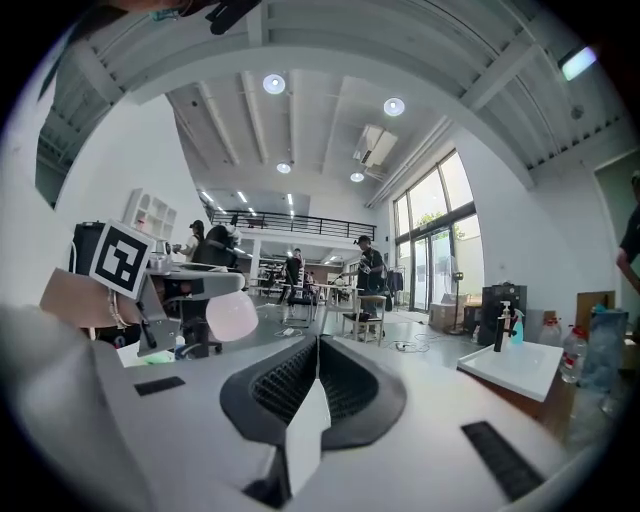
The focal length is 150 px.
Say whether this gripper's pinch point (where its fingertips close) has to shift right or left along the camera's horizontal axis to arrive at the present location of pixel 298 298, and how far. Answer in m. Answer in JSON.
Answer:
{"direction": "left", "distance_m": 0.369}

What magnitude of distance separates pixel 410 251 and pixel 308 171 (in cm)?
574.9

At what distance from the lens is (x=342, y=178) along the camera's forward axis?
6899mm

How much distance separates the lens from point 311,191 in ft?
22.182

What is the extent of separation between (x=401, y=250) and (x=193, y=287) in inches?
249.09

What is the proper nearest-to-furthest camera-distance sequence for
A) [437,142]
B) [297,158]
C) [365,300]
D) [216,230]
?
[216,230], [365,300], [437,142], [297,158]

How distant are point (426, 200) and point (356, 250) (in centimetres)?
351.1

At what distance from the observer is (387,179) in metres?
5.255

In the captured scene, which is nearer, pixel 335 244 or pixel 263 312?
pixel 263 312

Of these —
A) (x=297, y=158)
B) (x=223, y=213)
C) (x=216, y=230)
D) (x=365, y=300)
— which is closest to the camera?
(x=216, y=230)

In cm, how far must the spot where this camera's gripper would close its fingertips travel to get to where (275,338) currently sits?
214.9

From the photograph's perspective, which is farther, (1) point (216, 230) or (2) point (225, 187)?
(2) point (225, 187)

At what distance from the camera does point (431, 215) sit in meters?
4.020

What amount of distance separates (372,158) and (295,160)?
10.987 feet

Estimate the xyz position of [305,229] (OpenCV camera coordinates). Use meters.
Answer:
(-0.686, -1.307, 6.723)

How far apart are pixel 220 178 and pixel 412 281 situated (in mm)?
9662

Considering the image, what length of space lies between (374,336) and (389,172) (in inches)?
232.26

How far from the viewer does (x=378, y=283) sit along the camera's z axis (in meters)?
2.038

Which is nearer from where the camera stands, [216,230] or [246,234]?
[216,230]

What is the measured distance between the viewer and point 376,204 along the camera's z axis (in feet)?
22.448

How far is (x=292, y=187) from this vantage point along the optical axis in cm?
667.1

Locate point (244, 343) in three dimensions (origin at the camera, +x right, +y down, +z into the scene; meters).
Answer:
(-0.934, 1.046, 1.592)

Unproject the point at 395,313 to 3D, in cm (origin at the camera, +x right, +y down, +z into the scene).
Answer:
(225.4, 166.3, 412.2)

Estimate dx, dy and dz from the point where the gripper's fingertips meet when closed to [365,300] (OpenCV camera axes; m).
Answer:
(0.507, 0.418, 1.502)

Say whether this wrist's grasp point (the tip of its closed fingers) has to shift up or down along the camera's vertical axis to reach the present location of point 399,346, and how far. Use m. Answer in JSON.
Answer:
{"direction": "down", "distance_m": 1.140}

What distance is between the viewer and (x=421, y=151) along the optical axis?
3.467 m

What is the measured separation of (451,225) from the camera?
3.239 m
